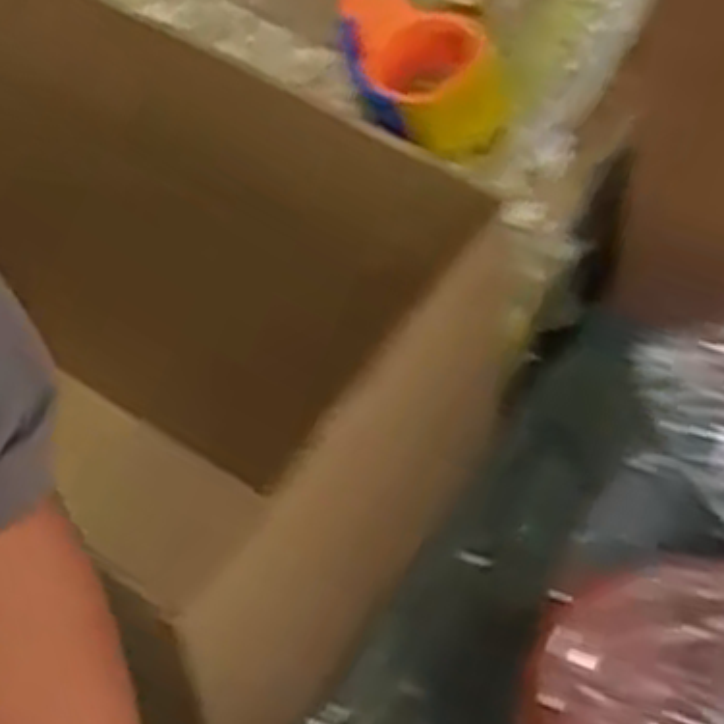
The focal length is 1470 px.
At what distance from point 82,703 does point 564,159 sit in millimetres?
618

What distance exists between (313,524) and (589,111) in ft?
1.060

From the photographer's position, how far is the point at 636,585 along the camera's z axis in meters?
0.749

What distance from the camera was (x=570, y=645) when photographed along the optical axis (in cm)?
74.1

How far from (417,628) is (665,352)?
0.746 ft

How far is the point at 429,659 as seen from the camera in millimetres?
863

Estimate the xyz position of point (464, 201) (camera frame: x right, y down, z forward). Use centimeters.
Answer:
(5.5, -8.6, 78.2)

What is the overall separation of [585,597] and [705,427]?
10.6 cm

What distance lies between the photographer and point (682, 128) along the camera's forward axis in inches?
34.14

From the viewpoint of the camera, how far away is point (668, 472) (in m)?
0.782

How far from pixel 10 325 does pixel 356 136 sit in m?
0.412

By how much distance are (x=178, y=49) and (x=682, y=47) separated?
296 millimetres

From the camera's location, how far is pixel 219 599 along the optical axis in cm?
86.2

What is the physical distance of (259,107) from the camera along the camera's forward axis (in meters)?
0.852

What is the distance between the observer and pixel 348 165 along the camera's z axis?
2.726ft

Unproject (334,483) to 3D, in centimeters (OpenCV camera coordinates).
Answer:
(-1.6, 7.1, 87.2)

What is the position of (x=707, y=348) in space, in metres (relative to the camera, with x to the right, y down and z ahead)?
(0.182, -0.007, 0.769)

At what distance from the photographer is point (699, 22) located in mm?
777
